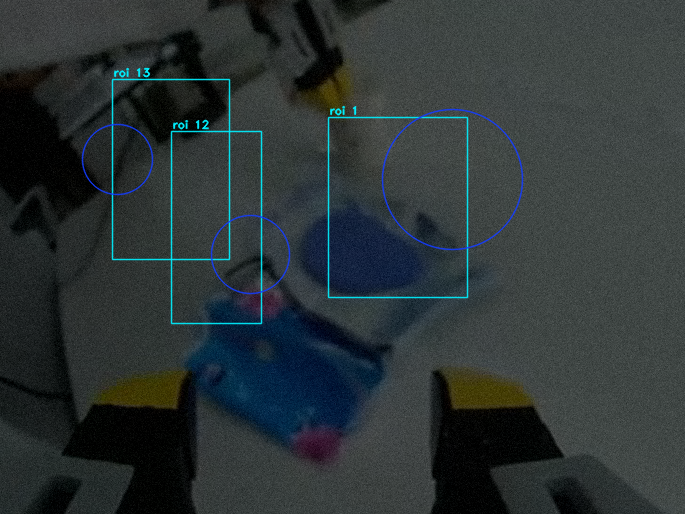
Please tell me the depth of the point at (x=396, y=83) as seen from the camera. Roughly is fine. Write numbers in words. Fifty-three centimetres.
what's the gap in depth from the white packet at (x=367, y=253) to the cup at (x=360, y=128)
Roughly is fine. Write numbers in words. Seven centimetres.
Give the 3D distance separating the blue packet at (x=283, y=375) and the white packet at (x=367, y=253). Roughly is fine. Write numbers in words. Eleven centimetres.
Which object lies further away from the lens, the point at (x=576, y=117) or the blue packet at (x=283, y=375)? The point at (x=576, y=117).
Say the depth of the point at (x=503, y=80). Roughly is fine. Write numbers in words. Forty-four centimetres.
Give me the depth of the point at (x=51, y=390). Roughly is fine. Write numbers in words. Thirty-two centimetres.
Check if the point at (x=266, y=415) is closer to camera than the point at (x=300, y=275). Yes.
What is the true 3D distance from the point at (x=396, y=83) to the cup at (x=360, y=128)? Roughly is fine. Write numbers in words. Twenty-one centimetres.
